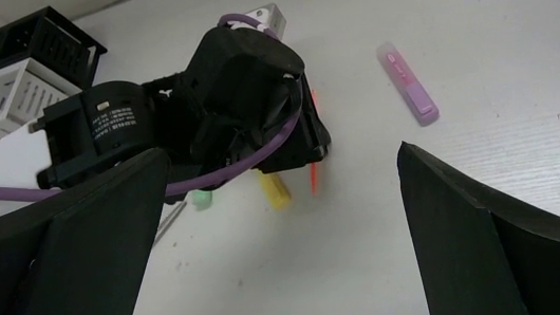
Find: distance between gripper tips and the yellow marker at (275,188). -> 0.33 m
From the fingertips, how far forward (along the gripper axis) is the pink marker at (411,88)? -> 0.23 m
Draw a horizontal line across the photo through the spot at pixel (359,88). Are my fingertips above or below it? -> below
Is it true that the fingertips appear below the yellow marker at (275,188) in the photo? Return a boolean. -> false
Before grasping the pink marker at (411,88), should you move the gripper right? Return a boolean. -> true
